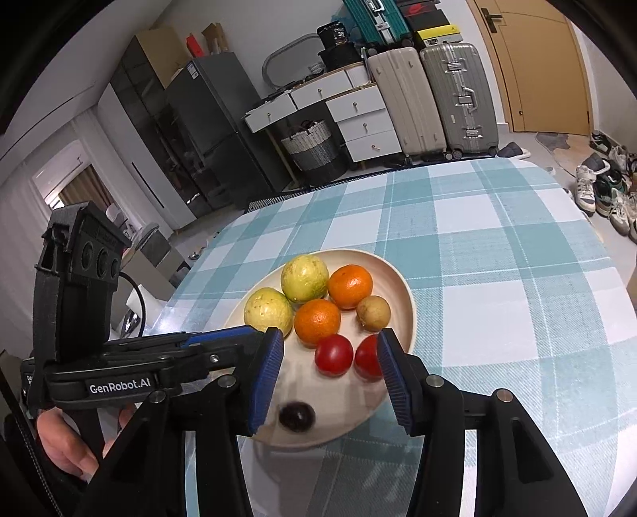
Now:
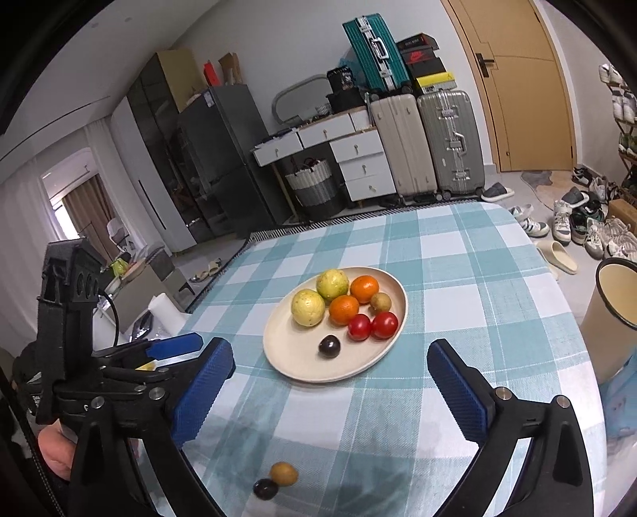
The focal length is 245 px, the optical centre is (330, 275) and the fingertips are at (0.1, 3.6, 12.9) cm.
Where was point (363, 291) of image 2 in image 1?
[346, 294]
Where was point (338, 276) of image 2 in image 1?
[309, 268]
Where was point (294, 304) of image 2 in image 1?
[246, 315]
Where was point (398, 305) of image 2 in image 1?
[401, 316]
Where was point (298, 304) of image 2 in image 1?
[250, 316]
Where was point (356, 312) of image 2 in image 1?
[334, 329]
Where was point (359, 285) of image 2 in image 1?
[340, 283]
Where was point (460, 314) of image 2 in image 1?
[499, 333]
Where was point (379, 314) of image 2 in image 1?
[370, 334]
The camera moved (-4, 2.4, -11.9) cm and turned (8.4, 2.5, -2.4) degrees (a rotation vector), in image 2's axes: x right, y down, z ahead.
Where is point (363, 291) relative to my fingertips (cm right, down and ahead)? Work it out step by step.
Match in image 1: (346, 294)
Lens distortion: small
Without the rotation = (346, 294) rotated by (-8.4, -2.5, 2.4) degrees = (334, 331)
Parallax in y = 331 − 291 = 40 px
Pixels from centre = 331 − 275 = 56 px
Depth = (focal length × move down − pixels from centre × move ahead) ÷ parallax = (245 × 2.4 − 56 × (-11.9)) ÷ 40 = (588 − (-666.4)) ÷ 40 = 1254.4 ÷ 40 = 31.4 cm
Right of the camera = (x − centre x) × depth ÷ focal length = (363 − 330) × 31.4 ÷ 245 = 4.2 cm
Down from the camera = (y − centre y) × depth ÷ focal length = (291 − 275) × 31.4 ÷ 245 = 2.1 cm
Offset = (right, down, depth) − fingertips = (4.2, 2.1, 31.4) − (0.1, 3.6, 12.9) = (4.1, -1.5, 18.5) cm
Between the fingers? no
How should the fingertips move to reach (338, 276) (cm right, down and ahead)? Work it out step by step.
Match in image 1: (309, 268)
Lens distortion: small
Without the rotation = (309, 268) rotated by (-8.4, -2.5, 2.4) degrees = (298, 303)
Parallax in x = 298 − 338 = -40 px
Pixels from centre = 298 − 330 = -32 px
Depth = (focal length × move right − pixels from centre × move ahead) ÷ parallax = (245 × (-4) − (-32) × (-11.9)) ÷ (-40) = (-980 − 380.8) ÷ (-40) = -1360.8 ÷ (-40) = 34.0 cm
Right of the camera = (x − centre x) × depth ÷ focal length = (338 − 330) × 34.0 ÷ 245 = 1.1 cm
Down from the camera = (y − centre y) × depth ÷ focal length = (276 − 275) × 34.0 ÷ 245 = 0.1 cm
Offset = (right, down, depth) − fingertips = (1.1, 0.1, 34.0) − (0.1, 3.6, 12.9) = (1.0, -3.5, 21.1) cm
Between the fingers? no
